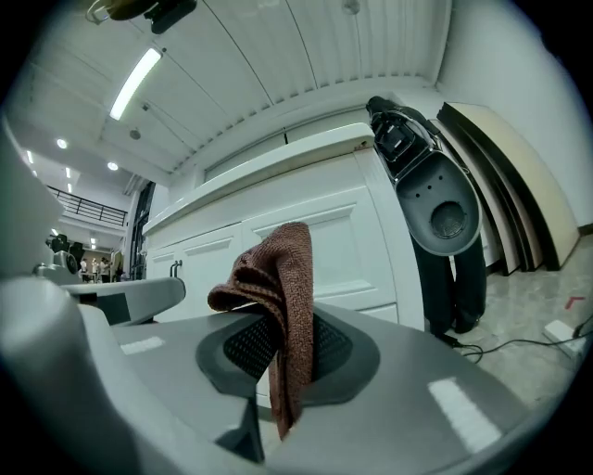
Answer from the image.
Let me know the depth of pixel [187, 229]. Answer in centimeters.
Its depth is about 40.8 centimeters.

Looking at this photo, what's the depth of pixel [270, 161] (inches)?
Looks like 11.9 inches.

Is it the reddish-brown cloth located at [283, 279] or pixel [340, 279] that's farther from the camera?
Probably pixel [340, 279].

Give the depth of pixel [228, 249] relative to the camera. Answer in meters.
0.339 meters, roughly.

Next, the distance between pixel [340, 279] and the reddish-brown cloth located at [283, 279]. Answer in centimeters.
I'd say 19.6 centimeters.

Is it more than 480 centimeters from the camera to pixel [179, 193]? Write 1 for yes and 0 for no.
0

